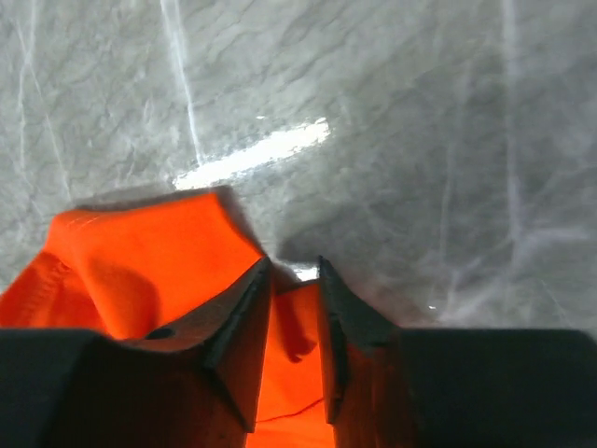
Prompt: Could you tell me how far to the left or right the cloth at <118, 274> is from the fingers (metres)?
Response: My estimate is 0.082 metres to the left.

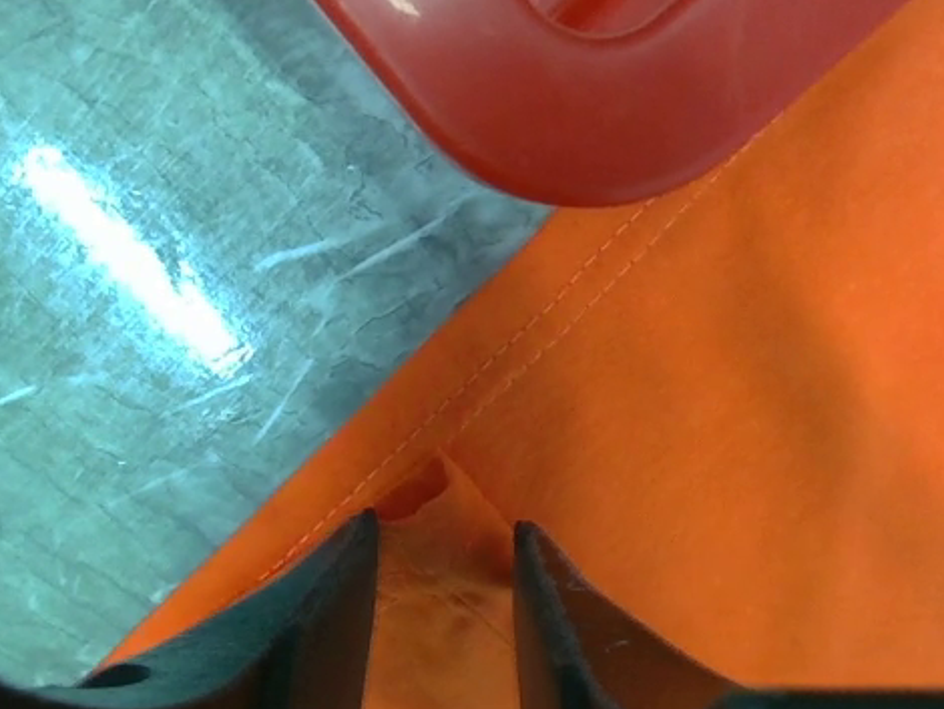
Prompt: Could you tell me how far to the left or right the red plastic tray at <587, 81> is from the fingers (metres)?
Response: My estimate is 0.016 metres to the right.

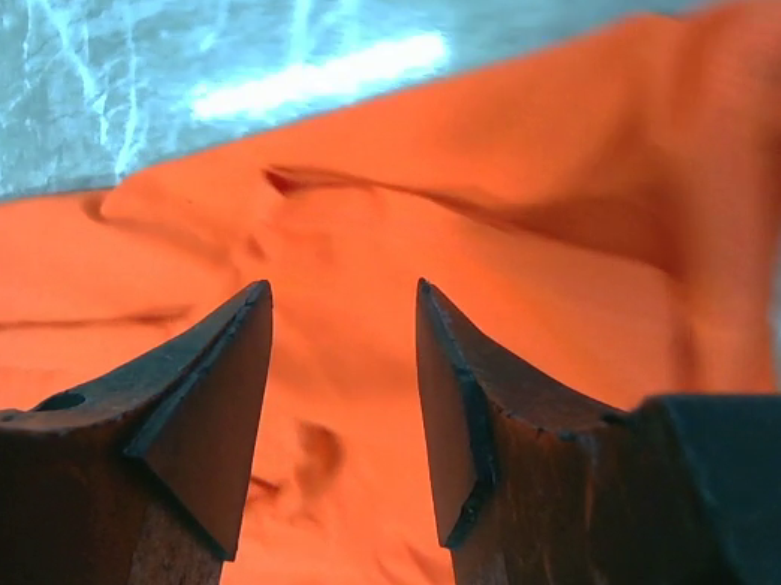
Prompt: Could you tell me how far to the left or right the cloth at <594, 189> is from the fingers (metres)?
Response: My estimate is 0.073 metres to the right.

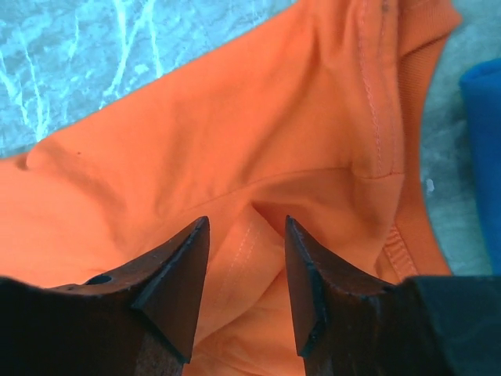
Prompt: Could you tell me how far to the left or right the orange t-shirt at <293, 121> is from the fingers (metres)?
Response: My estimate is 0.024 metres to the right.

